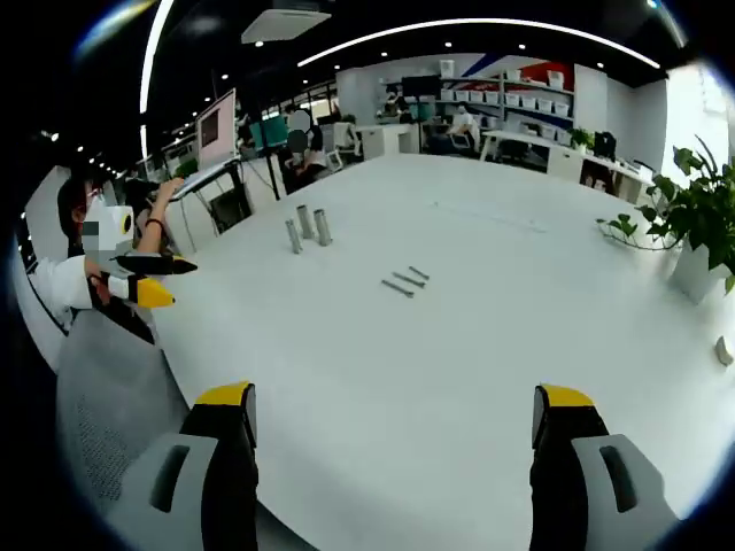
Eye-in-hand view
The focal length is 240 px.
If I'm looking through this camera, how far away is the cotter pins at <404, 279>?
~388 mm

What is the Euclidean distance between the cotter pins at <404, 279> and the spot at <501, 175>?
~831 mm

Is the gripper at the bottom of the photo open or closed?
The gripper is open.

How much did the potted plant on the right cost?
Can't tell from the photo.

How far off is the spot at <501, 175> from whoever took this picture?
~894 mm

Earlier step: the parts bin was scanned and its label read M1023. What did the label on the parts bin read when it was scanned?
The parts bin's label read M1023.

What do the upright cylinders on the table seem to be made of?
Shiny metal, it seems.

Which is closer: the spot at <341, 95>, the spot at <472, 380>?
The spot at <472, 380>

